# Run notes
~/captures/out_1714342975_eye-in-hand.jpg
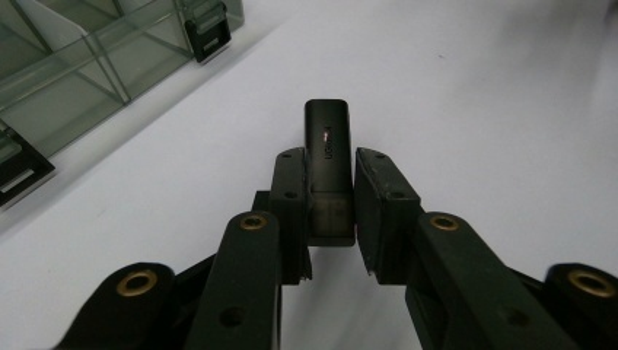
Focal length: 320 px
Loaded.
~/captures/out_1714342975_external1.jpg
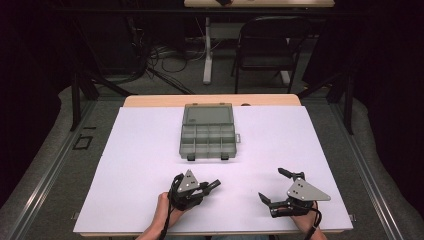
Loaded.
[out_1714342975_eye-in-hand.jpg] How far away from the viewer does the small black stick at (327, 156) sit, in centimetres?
10.3
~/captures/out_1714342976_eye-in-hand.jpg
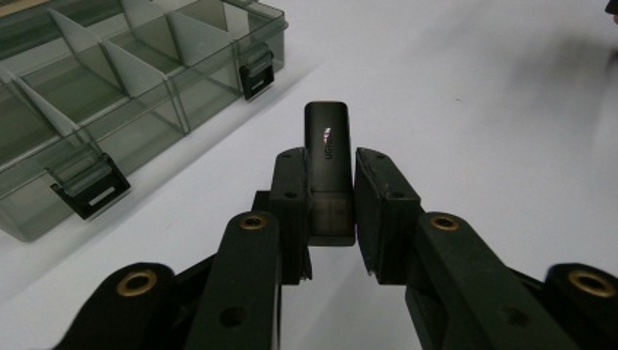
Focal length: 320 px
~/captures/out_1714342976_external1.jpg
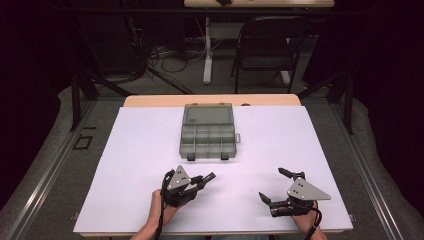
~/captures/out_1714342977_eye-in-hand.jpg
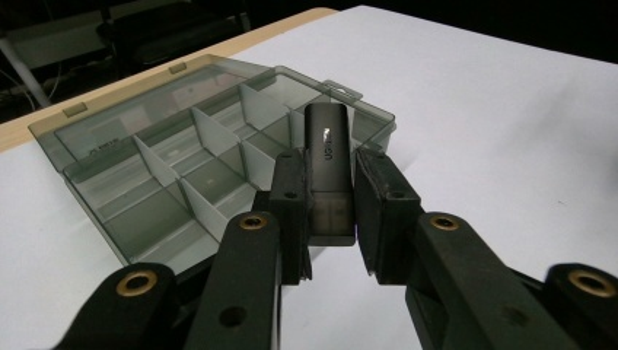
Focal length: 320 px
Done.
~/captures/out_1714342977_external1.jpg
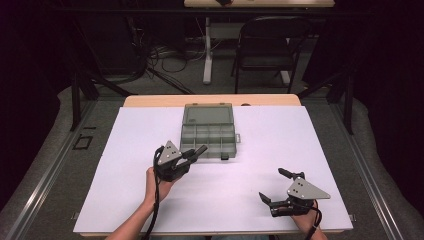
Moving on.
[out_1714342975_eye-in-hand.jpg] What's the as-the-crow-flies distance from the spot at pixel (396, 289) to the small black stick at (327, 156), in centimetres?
5.8
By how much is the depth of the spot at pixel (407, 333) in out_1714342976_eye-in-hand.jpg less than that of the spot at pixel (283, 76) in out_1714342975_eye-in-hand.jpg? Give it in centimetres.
5.6
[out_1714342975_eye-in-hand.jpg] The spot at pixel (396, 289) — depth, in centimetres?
11.8
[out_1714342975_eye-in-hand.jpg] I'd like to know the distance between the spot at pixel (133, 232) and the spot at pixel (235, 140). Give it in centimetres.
6.0
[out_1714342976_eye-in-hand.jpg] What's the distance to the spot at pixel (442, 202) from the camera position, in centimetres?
16.8
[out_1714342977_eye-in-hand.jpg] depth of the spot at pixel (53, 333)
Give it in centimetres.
16.8
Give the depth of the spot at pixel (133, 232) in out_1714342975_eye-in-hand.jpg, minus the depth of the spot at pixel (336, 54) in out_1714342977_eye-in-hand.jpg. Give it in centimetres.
-27.7
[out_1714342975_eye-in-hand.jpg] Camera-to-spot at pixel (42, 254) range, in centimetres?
12.2
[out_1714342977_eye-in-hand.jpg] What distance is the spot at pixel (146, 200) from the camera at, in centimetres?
18.2
